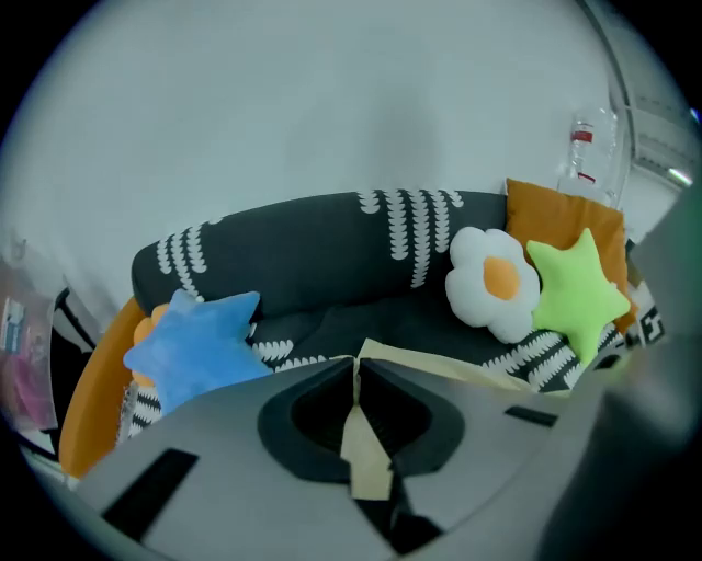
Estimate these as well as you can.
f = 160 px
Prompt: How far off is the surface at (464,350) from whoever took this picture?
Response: 31.1 cm

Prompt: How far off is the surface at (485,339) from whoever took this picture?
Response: 32.0 cm

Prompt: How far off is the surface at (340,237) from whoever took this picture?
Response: 38.6 cm

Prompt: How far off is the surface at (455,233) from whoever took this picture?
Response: 42.9 cm

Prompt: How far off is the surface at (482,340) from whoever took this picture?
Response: 32.0 cm

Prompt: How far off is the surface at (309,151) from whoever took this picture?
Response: 32.3 cm

